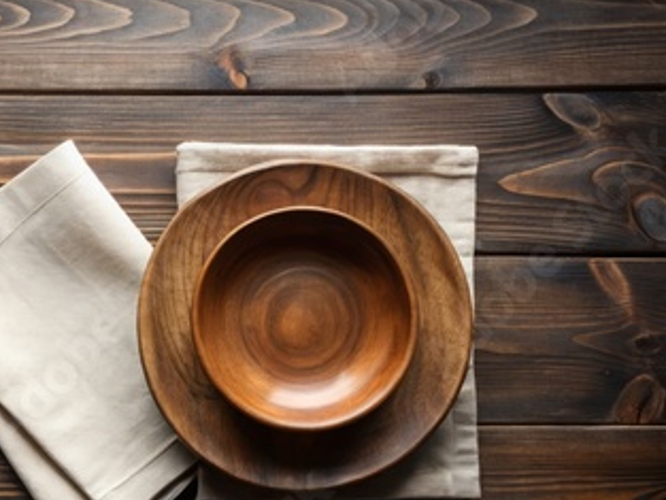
### i need the depth for the beige linen napkin at column 52, row 347
[A] 529.3 cm
[B] 192.3 cm
[C] 115.9 cm
[D] 319.0 cm
C

### From the camera, how far is the wooden charger plate at column 305, row 447?
[A] 109.4 cm
[B] 210.5 cm
[C] 56.8 cm
A

### What's the depth to the surface at column 277, row 39?
[A] 120.4 cm
[B] 426.3 cm
[C] 64.0 cm
[D] 226.5 cm
A

### How far from the camera would you say the surface at column 409, row 315 is?
[A] 225.6 cm
[B] 473.8 cm
[C] 107.4 cm
C

### From the camera, how far is the surface at column 5, row 430?
[A] 183.4 cm
[B] 115.9 cm
B

